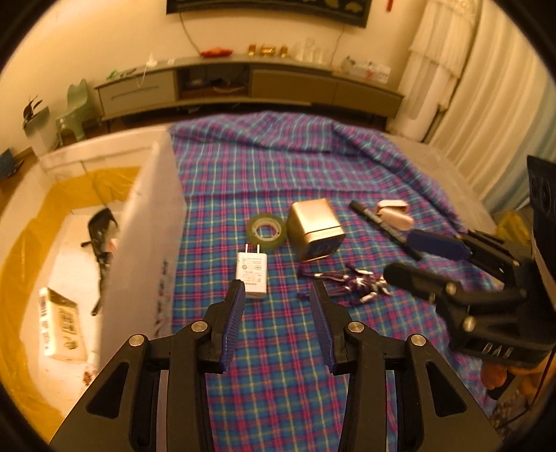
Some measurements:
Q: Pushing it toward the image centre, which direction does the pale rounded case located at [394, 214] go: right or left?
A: Left.
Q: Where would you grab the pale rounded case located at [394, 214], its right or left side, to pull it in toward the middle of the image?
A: Left.
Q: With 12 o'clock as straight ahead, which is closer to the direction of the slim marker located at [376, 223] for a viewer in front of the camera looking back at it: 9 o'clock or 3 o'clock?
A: 9 o'clock.
